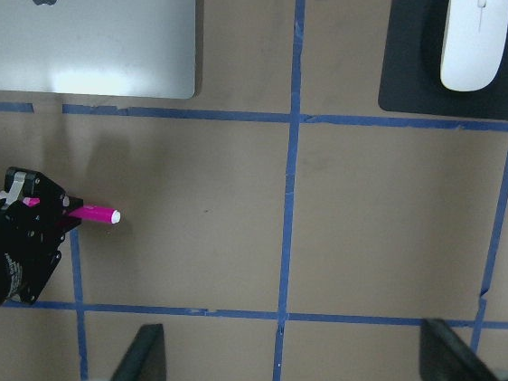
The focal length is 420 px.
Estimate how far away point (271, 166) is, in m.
0.461
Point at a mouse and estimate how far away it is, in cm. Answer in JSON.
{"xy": [478, 6], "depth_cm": 39.7}
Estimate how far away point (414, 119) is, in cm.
44.6
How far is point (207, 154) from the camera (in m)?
0.458
